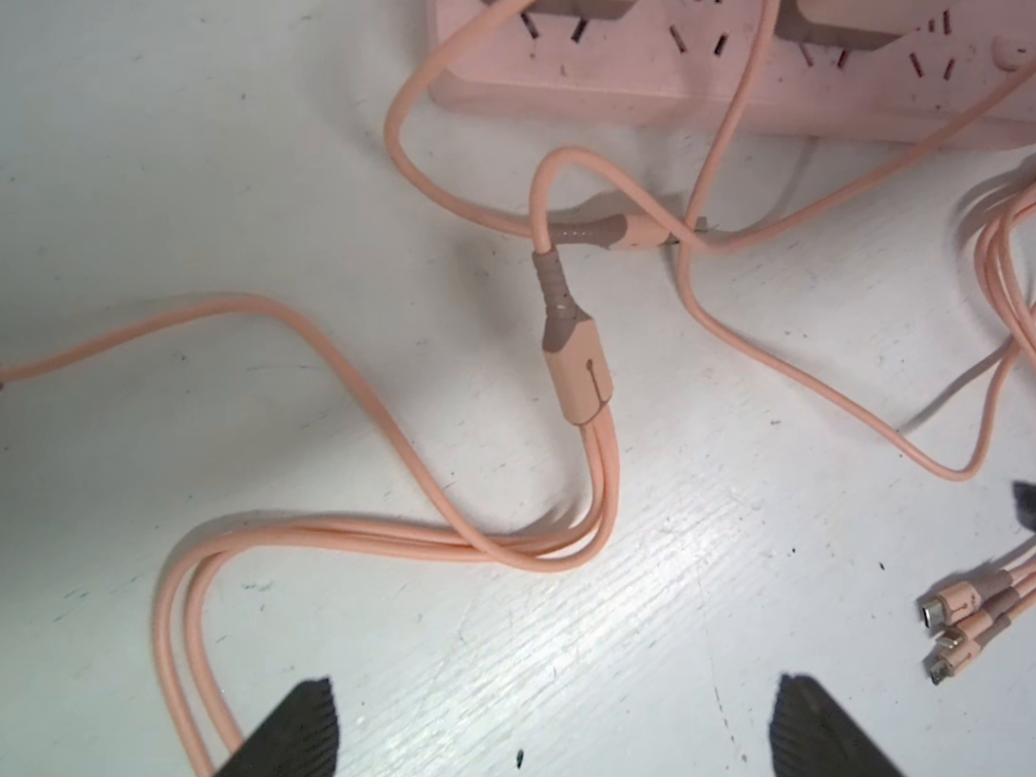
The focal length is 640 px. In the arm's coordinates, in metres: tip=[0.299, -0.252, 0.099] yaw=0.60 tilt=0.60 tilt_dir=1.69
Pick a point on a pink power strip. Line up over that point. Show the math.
Pink power strip: at (649, 67)
Going straight down, the gripper lands at: (466, 565)
Offset right in the picture ≈ 0.044 m
Offset up in the picture ≈ 0.125 m
Picture right, in the arm's axes = (cos(yaw), sin(yaw)) = (cos(0.60), sin(0.60)) = (0.825, 0.565)
Picture up, in the arm's axes = (-sin(yaw), cos(yaw)) = (-0.565, 0.825)
Move = offset right × picture right + offset up × picture up = 0.044 × (0.825, 0.565) + 0.125 × (-0.565, 0.825) = (-0.034, 0.128) m
Target = tip + move = (0.299, -0.252) + (-0.034, 0.128) = (0.265, -0.124) m
Length of the move = √((-0.034)² + 0.128²) = 0.132 m
Lined up before moving (within 0.02 m)? 0.132 ≥ 0.02, so no
